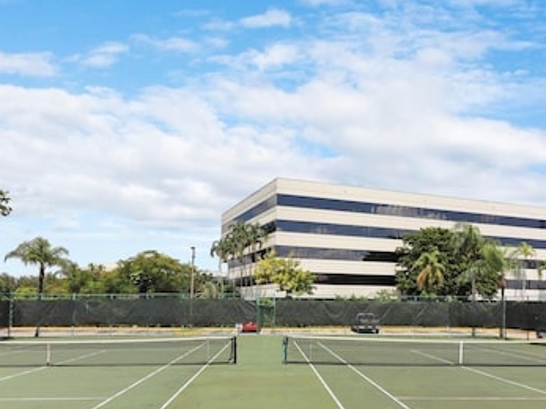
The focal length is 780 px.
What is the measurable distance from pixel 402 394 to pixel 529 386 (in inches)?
213

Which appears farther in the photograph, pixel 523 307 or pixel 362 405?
pixel 523 307

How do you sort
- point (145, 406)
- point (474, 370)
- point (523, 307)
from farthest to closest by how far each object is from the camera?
1. point (523, 307)
2. point (474, 370)
3. point (145, 406)

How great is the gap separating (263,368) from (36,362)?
10.6 metres

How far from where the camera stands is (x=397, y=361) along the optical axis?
115ft

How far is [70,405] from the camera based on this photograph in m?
19.7

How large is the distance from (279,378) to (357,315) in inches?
1477

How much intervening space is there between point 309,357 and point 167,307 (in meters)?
28.9

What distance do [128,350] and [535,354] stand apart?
21602mm

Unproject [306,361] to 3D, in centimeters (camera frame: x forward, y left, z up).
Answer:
(3370, -143, -674)

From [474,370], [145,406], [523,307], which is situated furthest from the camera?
[523,307]

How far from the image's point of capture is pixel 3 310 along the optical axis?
57855 millimetres

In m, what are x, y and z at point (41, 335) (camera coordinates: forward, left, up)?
(57.56, 16.94, -9.63)

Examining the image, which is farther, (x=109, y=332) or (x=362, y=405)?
(x=109, y=332)

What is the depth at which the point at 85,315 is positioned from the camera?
62.0 meters

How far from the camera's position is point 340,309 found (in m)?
64.7

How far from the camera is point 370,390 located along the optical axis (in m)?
22.9

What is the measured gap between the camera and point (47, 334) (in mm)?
59128

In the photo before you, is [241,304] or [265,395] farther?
[241,304]

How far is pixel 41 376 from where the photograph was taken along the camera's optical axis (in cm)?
2743

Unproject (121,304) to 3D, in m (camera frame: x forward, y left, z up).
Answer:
(62.71, 12.07, -7.99)

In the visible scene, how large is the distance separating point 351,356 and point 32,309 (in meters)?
32.9

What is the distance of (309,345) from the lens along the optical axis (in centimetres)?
4611
